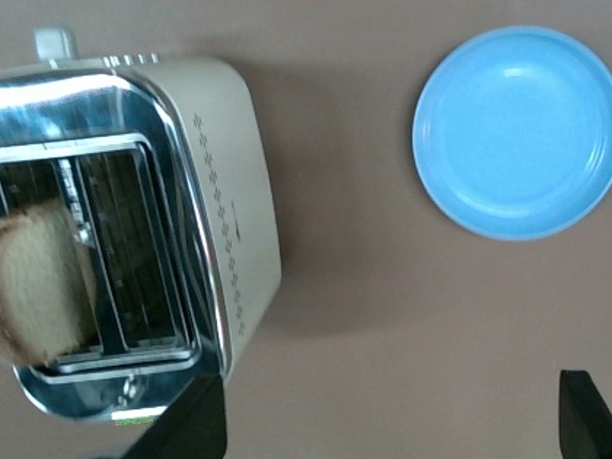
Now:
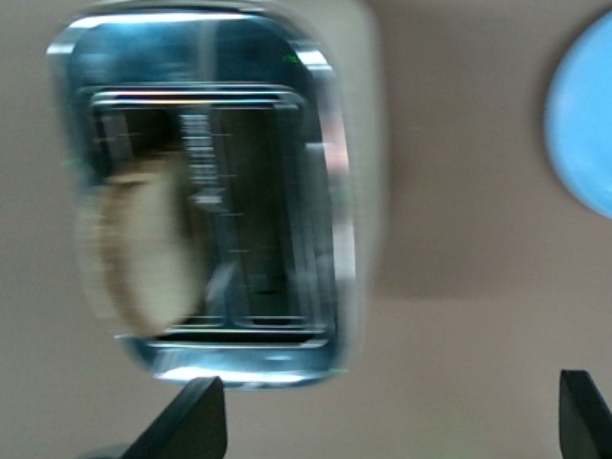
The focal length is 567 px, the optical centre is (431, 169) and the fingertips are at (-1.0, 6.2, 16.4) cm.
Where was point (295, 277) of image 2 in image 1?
[167, 301]
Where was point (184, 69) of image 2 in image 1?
[53, 125]
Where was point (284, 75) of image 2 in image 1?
[138, 123]
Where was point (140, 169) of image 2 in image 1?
[17, 214]
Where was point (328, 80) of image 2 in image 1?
[174, 124]
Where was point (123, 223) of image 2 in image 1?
out of view
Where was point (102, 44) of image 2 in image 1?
out of view
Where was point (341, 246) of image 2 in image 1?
[203, 267]
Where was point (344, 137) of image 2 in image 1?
[195, 170]
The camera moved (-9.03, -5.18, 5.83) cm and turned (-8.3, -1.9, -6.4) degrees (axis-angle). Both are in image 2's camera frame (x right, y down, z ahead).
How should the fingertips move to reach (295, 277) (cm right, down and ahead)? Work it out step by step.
Match in image 1: (167, 301)
Lens distortion: small
With the camera's turn undone = (167, 301) rotated by (8.3, 1.9, 6.4) degrees = (186, 188)
Parallax in x = 186 − 295 = -109 px
Pixels from centre = 186 − 431 = -245 px
Depth = (focal length × move right − pixels from centre × move ahead) ÷ parallax = (567 × (-9.03) − (-245) × 5.83) ÷ (-109) = (-5120.01 − (-1428.35)) ÷ (-109) = -3691.66 ÷ (-109) = 33.9 cm
Right of the camera = (x − centre x) × depth ÷ focal length = (295 − 431) × 33.9 ÷ 567 = -8.1 cm
Down from the camera = (y − centre y) × depth ÷ focal length = (277 − 169) × 33.9 ÷ 567 = 6.5 cm
From the fingertips = (right, down, depth) − fingertips = (-8.1, 6.5, 33.9) − (-1.0, 6.2, 16.4) = (-7.1, 0.3, 17.5) cm
Between the fingers? no
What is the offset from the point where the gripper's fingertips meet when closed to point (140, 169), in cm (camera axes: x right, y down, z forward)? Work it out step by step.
Match in image 1: (17, 214)
Lens distortion: small
With the camera's turn undone = (17, 214) rotated by (8.3, 1.9, 6.4) degrees = (45, 87)
Parallax in x = 45 − 140 = -95 px
Pixels from centre = 45 − 431 = -386 px
Depth = (focal length × move right − pixels from centre × move ahead) ÷ parallax = (567 × (-9.03) − (-386) × 5.83) ÷ (-95) = (-5120.01 − (-2250.38)) ÷ (-95) = -2869.63 ÷ (-95) = 30.2 cm
Right of the camera ≈ -15.7 cm
Down from the camera ≈ 0.0 cm
From the fingertips = (right, down, depth) − fingertips = (-15.7, 0.0, 30.2) − (-1.0, 6.2, 16.4) = (-14.7, -6.2, 13.8) cm
Between the fingers? no
